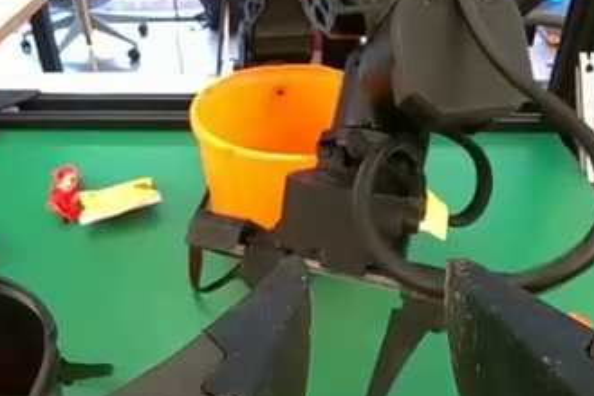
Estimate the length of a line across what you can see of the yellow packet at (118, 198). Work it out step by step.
True size ≈ 7.6 cm
Edges: (82, 208), (157, 189)
Size in pixels = √((157 − 82)² + (208 − 189)²) = 77 px
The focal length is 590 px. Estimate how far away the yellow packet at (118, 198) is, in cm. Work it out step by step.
Distance = focal length × true size ÷ size in pixels = 590 × 7.6 ÷ 77 = 58.2 cm
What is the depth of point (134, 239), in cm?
56.9
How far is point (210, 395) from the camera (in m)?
0.06
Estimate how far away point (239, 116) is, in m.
0.57
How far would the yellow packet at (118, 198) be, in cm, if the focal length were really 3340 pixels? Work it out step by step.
Distance = focal length × true size ÷ size in pixels = 3340 × 7.6 ÷ 77 = 329.7 cm
